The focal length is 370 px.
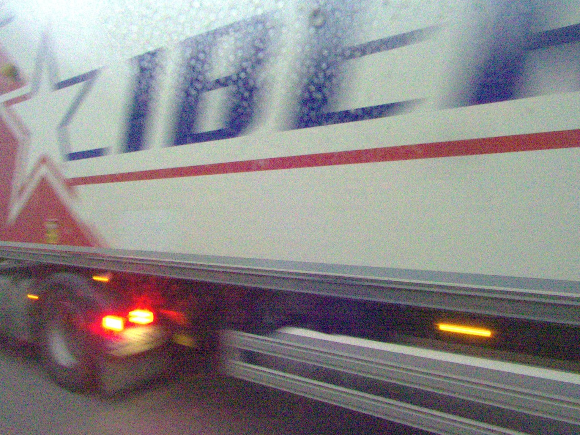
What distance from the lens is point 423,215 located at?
1861mm

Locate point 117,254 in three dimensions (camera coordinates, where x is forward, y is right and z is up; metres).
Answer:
(3.03, -1.40, -0.29)

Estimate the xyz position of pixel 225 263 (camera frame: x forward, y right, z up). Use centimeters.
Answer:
(235, -41, -28)

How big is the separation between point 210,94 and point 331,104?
916 mm

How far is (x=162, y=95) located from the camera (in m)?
2.81

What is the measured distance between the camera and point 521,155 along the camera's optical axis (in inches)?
64.8

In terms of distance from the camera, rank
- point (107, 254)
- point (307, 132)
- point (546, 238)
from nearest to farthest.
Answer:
point (546, 238) → point (307, 132) → point (107, 254)

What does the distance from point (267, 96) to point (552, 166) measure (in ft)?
5.02

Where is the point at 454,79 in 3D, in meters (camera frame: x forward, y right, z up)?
(1.79, 0.79, 0.63)

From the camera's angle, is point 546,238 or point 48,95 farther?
point 48,95

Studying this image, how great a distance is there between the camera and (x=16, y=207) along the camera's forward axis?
400cm

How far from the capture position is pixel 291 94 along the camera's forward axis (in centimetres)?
222

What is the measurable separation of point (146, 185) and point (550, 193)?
101 inches

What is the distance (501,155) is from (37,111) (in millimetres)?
4159

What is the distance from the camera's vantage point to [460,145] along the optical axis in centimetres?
177

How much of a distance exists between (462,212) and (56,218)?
11.6 ft

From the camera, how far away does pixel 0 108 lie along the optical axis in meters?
4.22

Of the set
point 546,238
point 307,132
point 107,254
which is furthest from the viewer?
point 107,254

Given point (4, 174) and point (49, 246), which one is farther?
point (4, 174)

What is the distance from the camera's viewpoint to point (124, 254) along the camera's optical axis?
2973mm

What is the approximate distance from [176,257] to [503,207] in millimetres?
2050

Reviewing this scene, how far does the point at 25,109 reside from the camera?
12.9 ft

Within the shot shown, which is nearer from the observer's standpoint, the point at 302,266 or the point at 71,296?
the point at 302,266
